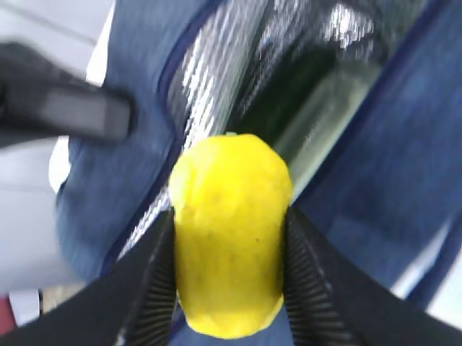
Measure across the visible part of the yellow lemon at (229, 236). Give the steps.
Physical span ≈ 3.3 cm
Endpoints: (175, 240), (282, 234)
Apparent span = √((282 − 175)² + (240 − 234)²) = 107 px
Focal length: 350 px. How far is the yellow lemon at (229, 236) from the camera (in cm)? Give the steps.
Depth = focal length × physical span ÷ apparent span = 350 × 3.3 ÷ 107 = 10.8 cm
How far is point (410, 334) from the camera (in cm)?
5.7
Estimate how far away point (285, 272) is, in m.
0.110
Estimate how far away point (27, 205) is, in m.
0.866
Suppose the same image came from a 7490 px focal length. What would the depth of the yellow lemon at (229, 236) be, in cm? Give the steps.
Depth = focal length × physical span ÷ apparent span = 7490 × 3.3 ÷ 107 = 231.0 cm
